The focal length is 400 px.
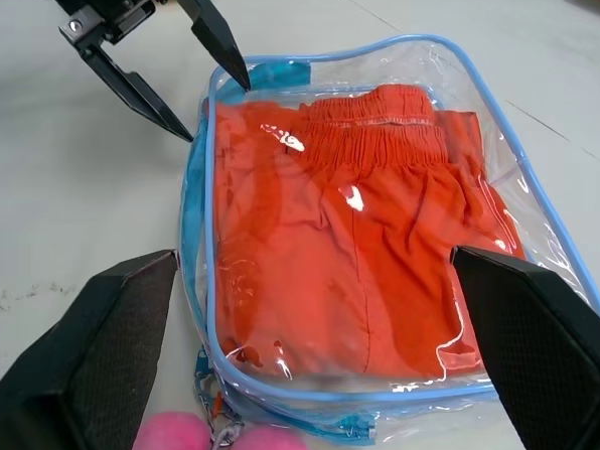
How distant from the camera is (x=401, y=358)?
167mm

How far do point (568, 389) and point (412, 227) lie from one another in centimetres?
14.5

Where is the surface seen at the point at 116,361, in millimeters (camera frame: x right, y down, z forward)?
(-31, 23, 66)

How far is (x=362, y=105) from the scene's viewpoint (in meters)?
0.257

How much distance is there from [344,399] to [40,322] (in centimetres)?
15.6

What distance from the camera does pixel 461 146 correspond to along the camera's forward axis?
9.64 inches

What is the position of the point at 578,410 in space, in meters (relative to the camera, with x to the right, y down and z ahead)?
(0.042, 0.028, 0.059)

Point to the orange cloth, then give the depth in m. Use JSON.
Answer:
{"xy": [336, 259], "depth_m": 0.192}

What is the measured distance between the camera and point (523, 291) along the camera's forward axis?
0.071 m

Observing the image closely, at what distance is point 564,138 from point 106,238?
346 millimetres

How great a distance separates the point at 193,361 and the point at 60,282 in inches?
3.47

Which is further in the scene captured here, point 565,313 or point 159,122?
point 159,122

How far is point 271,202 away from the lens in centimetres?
20.7

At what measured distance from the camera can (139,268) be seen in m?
0.081

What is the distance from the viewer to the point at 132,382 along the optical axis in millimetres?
71

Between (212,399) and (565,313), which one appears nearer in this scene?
(565,313)

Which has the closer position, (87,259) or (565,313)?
(565,313)

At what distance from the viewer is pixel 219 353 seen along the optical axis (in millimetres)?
157
